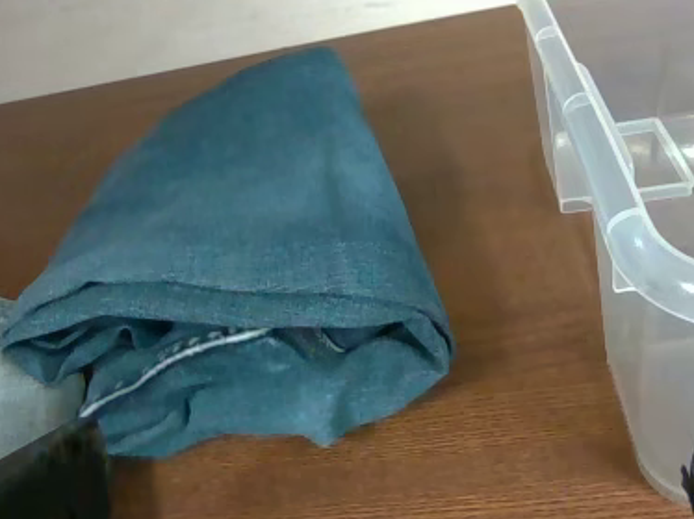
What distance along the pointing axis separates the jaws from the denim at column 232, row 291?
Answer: 14.2 centimetres
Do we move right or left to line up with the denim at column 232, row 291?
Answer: left
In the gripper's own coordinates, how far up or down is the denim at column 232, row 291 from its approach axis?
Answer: down 5.8 centimetres
